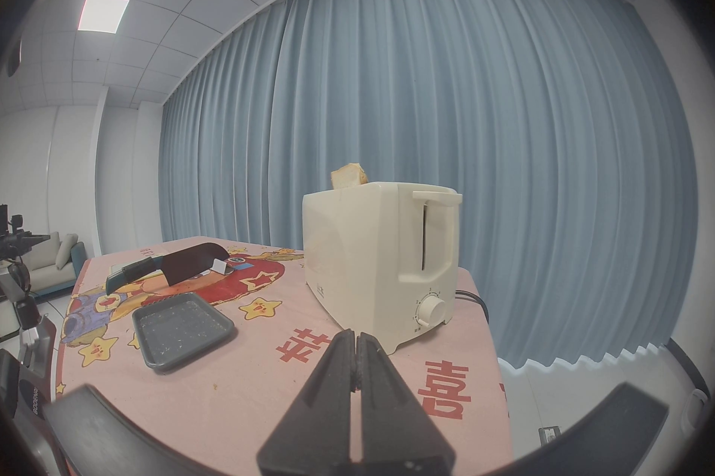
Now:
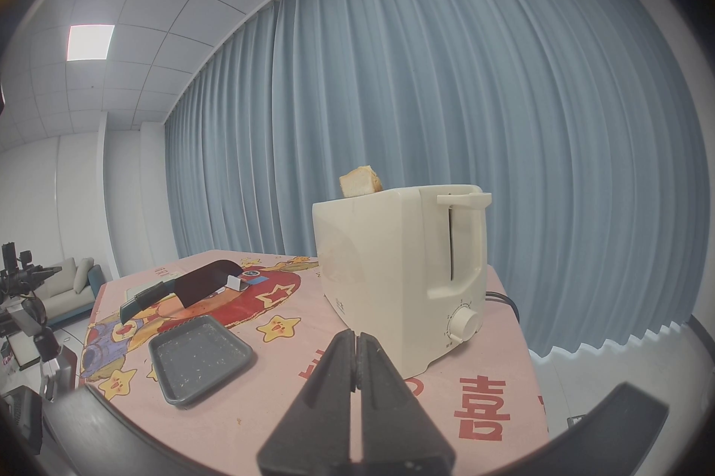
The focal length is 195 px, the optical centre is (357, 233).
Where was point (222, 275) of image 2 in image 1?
[208, 258]
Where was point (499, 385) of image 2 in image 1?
[462, 371]
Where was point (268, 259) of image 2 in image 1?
[254, 249]
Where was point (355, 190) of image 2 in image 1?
[344, 184]
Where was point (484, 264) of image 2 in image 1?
[455, 260]
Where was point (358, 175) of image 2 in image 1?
[347, 170]
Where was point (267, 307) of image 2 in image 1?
[250, 290]
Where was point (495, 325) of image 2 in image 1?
[464, 320]
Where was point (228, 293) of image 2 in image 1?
[213, 276]
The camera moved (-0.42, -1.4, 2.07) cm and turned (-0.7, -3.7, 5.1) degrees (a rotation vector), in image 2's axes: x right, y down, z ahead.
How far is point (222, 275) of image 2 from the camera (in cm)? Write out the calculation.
In image 1: (208, 258)
Lens distortion: too large to triangulate
Depth ≈ 37.3 cm
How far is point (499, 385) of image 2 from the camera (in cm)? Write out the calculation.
In image 1: (462, 371)
Lens distortion: too large to triangulate
Depth ≈ 11.3 cm
